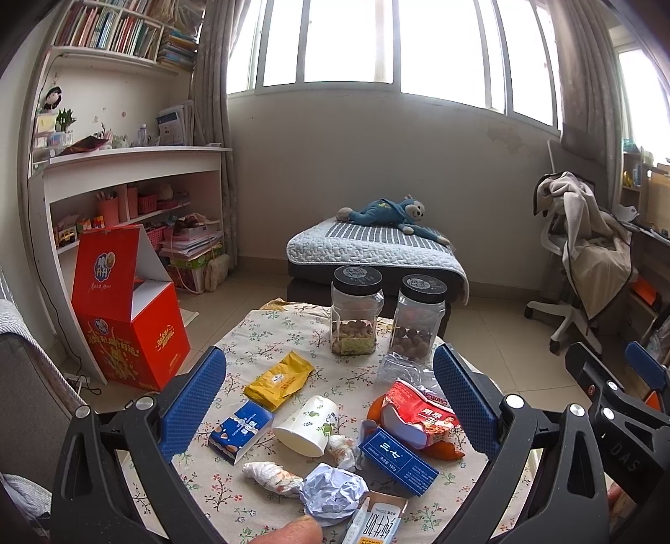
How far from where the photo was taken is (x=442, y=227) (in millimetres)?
1243

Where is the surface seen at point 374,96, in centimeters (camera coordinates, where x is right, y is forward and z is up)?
(22.2, 104.8, 89.9)

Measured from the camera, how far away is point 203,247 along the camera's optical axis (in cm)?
117.3

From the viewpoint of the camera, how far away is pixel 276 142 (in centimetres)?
121.8

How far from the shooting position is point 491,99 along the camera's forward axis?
952 mm

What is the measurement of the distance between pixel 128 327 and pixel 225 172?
3.324 ft

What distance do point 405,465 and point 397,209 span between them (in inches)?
36.91

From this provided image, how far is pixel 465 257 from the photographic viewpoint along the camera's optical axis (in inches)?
50.24

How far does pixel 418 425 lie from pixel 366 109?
130.4 cm

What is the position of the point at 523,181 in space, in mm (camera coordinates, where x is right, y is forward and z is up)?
(1051, 1041, 518)

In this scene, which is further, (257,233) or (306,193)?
(257,233)

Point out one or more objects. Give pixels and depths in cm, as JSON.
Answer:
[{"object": "torn red snack bag", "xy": [417, 414], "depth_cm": 33.2}, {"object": "crumpled paper ball", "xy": [334, 494], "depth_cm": 19.8}, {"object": "yellow pouch", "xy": [279, 380], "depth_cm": 42.7}, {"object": "small blue carton", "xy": [241, 431], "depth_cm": 30.9}, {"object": "tipped paper cup", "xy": [307, 425], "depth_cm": 29.7}, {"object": "long blue box", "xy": [398, 459], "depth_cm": 24.7}]

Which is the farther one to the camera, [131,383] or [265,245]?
[265,245]

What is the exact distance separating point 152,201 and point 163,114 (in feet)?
1.69

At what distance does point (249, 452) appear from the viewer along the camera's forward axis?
0.29 metres

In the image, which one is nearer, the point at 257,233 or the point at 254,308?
the point at 254,308

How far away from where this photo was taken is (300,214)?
1356 millimetres

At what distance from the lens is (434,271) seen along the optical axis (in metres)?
0.71
